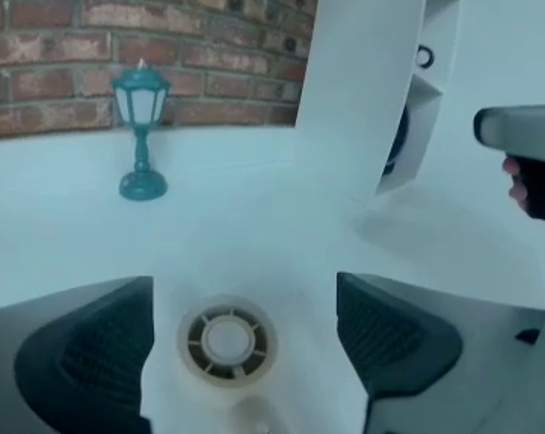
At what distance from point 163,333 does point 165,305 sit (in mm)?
30

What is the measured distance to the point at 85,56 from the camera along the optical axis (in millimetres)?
252

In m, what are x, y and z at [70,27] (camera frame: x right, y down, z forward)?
(-0.334, -0.300, 0.207)

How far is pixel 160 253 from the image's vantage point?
0.835 feet

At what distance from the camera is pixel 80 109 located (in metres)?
0.30

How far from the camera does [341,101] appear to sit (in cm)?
41.7

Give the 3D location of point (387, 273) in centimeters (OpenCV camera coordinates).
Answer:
(15.5, 8.0, 30.3)

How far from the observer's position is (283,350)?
20.1 centimetres

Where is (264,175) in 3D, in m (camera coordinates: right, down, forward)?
(-0.015, -0.087, 0.477)

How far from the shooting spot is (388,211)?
0.44 meters

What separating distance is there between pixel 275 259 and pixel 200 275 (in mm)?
93

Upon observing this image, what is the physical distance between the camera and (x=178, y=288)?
0.23m

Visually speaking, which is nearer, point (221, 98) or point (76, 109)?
point (76, 109)

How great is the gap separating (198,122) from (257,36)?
0.25 meters

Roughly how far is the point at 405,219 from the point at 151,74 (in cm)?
50.2

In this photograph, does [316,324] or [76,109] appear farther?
[76,109]

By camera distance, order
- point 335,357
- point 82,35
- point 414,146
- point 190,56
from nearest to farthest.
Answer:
1. point 335,357
2. point 82,35
3. point 190,56
4. point 414,146

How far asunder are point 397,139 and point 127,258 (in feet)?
1.94

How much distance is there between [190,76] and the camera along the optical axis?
39.4 centimetres

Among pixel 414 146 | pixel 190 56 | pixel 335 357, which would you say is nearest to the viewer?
pixel 335 357

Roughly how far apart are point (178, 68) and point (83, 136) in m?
0.23

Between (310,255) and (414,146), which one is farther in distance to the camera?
(414,146)

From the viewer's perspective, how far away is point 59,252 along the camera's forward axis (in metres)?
0.21
